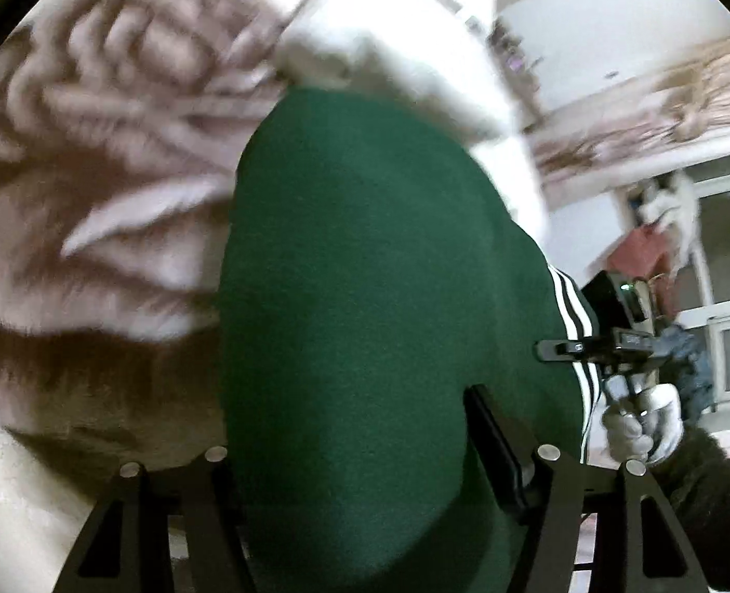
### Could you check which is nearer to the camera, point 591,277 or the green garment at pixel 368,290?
the green garment at pixel 368,290

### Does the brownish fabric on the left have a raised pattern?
Yes, it does.

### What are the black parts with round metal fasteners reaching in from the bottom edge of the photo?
They are the fingers of a gripper.

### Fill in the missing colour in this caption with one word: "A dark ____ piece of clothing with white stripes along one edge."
Green

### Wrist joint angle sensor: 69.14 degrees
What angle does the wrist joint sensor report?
The wrist joint sensor reports 69.14 degrees.

